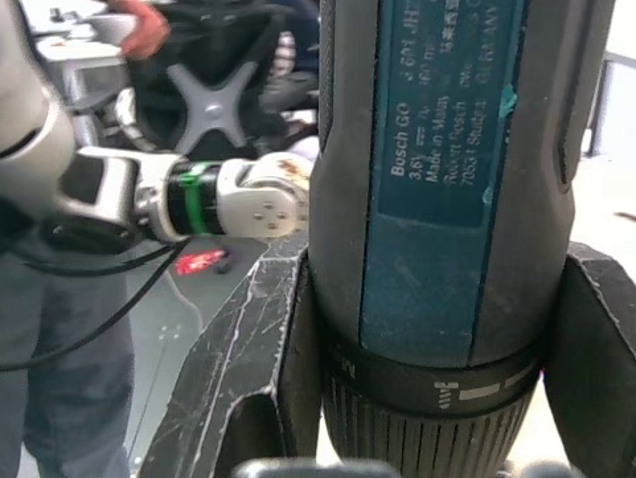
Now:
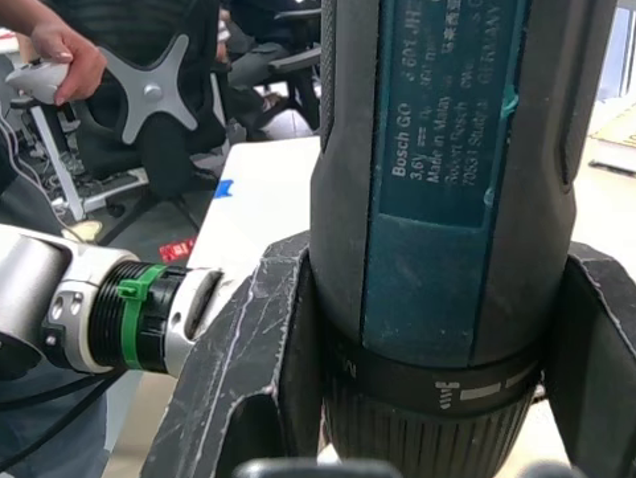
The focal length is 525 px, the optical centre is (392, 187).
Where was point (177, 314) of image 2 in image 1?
hidden
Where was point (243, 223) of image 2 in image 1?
hidden
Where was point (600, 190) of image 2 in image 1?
[624, 236]
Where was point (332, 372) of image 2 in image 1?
on the gripper
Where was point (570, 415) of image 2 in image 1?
on the gripper
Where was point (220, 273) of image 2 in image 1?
hidden
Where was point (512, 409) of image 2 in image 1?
on the gripper
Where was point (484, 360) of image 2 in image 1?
on the gripper
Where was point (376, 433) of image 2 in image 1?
on the gripper
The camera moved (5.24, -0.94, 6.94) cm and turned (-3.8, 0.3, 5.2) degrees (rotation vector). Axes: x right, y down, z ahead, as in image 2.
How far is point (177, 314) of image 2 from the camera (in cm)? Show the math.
Same point in image 1: hidden, so can't triangulate
Depth by eye ≈ 25.3 cm
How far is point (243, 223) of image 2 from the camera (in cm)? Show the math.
Same point in image 1: hidden, so can't triangulate
Depth by eye ≈ 49.6 cm
